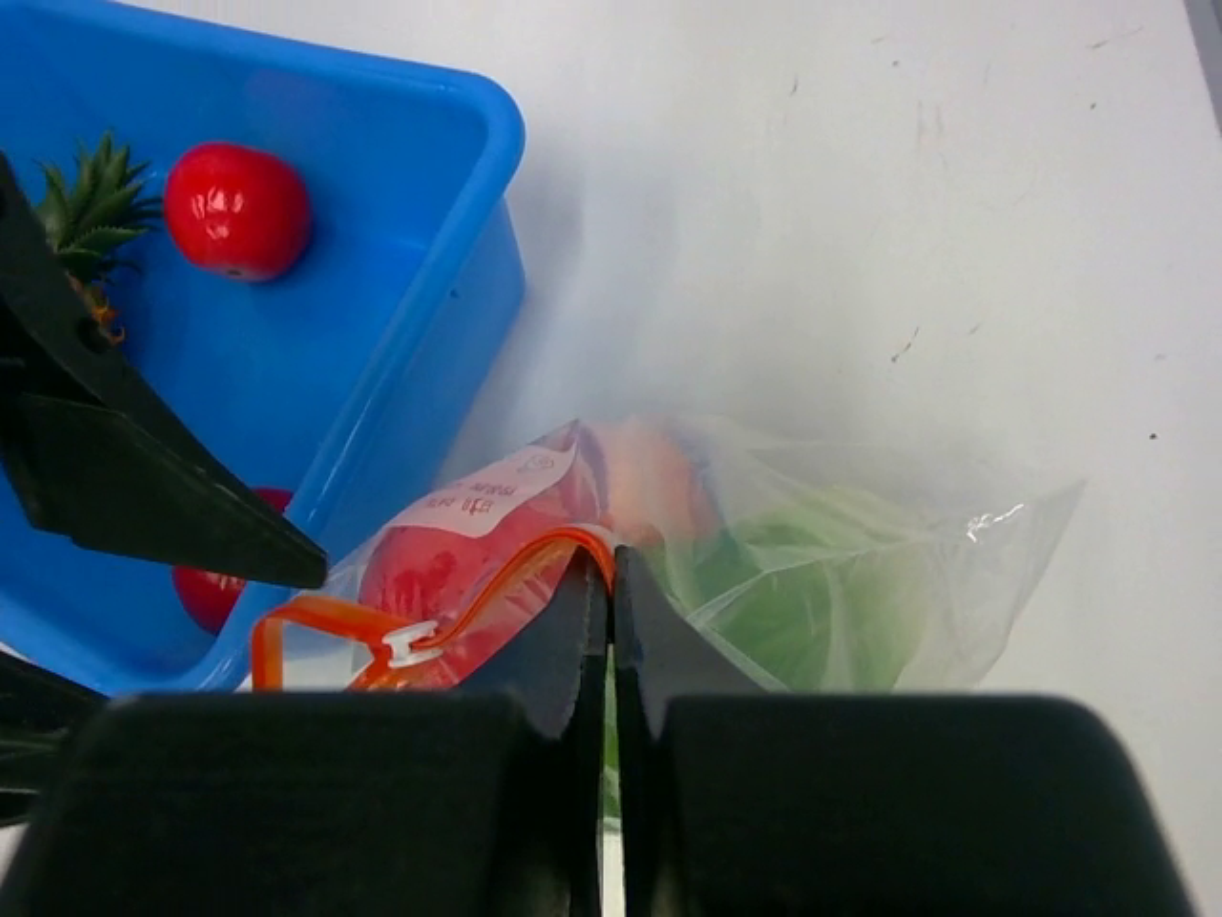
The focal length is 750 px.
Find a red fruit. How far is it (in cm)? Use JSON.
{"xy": [239, 220], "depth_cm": 42.7}
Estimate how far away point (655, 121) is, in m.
0.47
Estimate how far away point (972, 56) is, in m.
0.44
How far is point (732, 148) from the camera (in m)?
0.45
